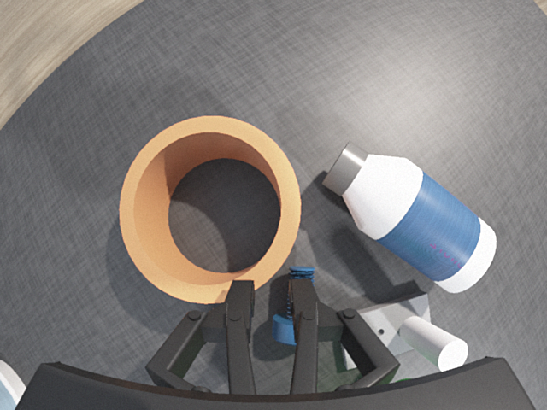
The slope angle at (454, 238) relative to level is 10 deg.
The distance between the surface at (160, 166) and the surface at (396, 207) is 12.8 centimetres.
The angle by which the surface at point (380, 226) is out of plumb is 34 deg.
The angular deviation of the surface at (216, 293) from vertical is 90 deg.
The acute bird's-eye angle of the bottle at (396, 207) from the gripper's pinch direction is 35 deg.
